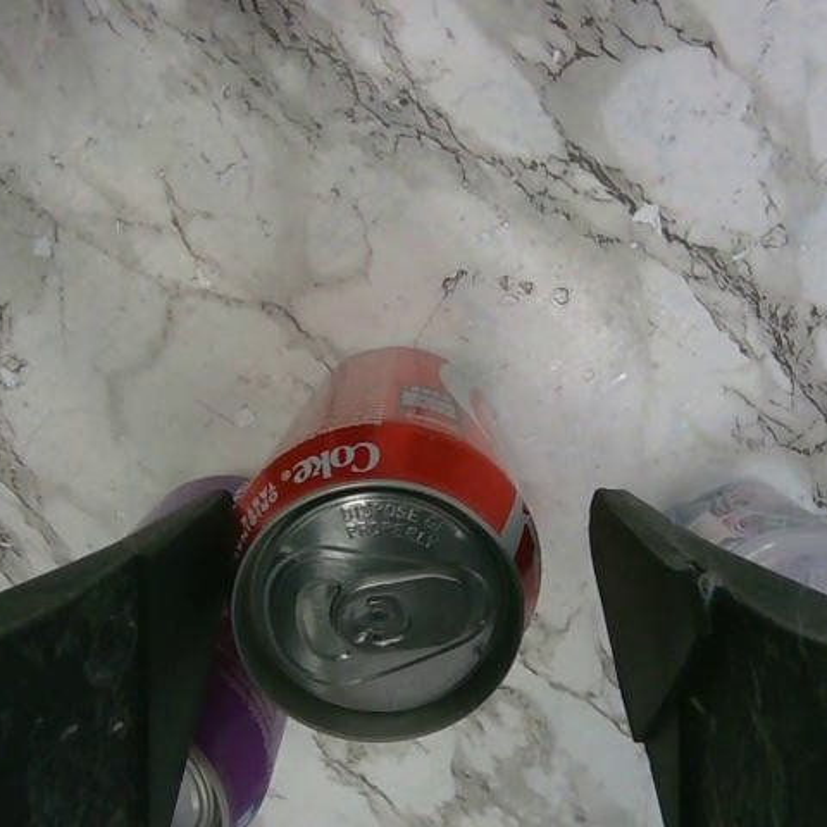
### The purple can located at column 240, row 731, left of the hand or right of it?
left

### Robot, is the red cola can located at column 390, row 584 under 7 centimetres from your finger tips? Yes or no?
yes

